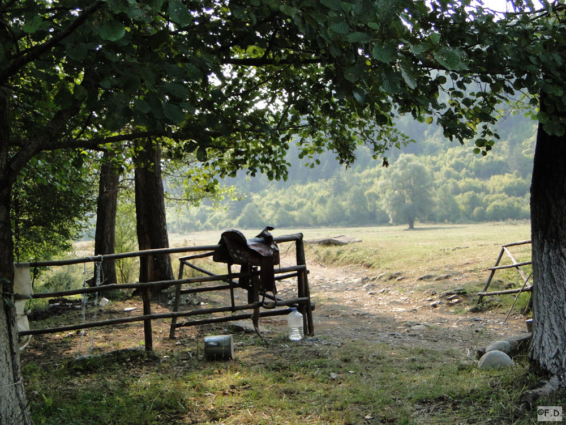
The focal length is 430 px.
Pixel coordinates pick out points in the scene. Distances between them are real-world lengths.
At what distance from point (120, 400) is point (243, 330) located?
8.81 ft

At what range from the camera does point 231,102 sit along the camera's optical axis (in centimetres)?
491

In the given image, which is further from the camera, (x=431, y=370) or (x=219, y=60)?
(x=431, y=370)

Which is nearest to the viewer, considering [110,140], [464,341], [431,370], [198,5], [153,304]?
[198,5]

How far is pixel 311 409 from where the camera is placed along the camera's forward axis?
3.62m

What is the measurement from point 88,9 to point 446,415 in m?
3.64

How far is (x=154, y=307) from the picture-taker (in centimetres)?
822

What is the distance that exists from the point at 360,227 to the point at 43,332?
2856 inches

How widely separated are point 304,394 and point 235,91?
129 inches

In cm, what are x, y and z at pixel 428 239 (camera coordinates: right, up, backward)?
(834, -157, -2439)

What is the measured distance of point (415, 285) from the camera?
11039 millimetres

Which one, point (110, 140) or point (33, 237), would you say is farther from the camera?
point (33, 237)

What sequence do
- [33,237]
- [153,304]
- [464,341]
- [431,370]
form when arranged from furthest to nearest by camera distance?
[33,237], [153,304], [464,341], [431,370]

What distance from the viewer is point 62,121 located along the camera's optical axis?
3.16 metres

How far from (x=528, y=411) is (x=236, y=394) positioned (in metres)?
2.41

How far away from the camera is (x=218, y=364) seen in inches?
191

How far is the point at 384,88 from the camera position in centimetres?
223

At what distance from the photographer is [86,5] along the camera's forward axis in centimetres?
237

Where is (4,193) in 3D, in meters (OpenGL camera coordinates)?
(-2.01, 0.14, -3.07)

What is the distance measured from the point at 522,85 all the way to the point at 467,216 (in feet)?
251

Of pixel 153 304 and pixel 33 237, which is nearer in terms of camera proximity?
pixel 153 304

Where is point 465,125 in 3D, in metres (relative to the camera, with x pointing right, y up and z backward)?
(1.46, 0.69, -3.41)

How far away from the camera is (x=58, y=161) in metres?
6.65
